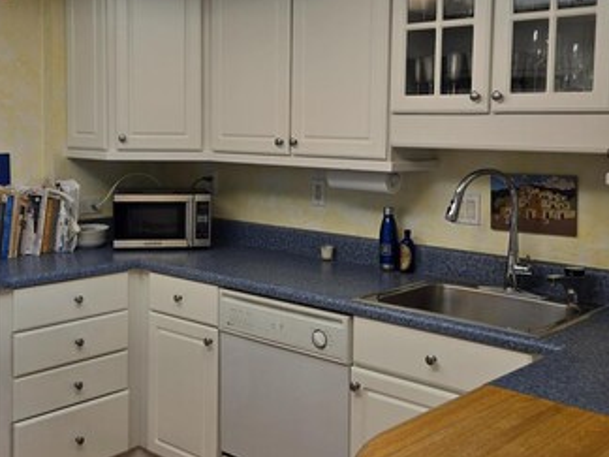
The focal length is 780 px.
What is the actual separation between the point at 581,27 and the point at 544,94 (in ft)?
0.72

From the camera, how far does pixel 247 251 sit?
136 inches

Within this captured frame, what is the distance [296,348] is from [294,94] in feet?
3.24

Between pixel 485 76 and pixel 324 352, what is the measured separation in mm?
1026

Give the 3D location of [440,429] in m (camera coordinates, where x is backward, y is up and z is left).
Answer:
(-1.51, -0.38, -0.25)

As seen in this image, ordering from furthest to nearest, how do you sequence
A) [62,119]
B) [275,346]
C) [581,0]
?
[62,119] > [275,346] > [581,0]

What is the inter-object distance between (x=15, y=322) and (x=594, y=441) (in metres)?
2.03

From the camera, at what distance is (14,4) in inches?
130

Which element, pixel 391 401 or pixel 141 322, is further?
pixel 141 322

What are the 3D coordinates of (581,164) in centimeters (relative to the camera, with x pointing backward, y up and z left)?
(-265, 22, -92)

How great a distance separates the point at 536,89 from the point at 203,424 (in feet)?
5.55

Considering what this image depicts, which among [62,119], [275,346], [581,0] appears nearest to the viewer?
[581,0]

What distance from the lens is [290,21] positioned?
299cm

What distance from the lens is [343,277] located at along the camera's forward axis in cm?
292

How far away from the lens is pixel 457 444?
1.44m

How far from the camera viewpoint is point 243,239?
3593mm

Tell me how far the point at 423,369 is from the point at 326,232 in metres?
1.08

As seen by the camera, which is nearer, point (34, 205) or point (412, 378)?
point (412, 378)

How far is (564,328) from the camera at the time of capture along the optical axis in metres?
2.30

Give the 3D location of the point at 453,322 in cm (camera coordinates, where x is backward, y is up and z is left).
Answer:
(-229, -27, -42)

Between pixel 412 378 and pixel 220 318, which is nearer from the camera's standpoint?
pixel 412 378

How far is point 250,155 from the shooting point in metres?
3.20

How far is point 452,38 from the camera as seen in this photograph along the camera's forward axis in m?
2.59
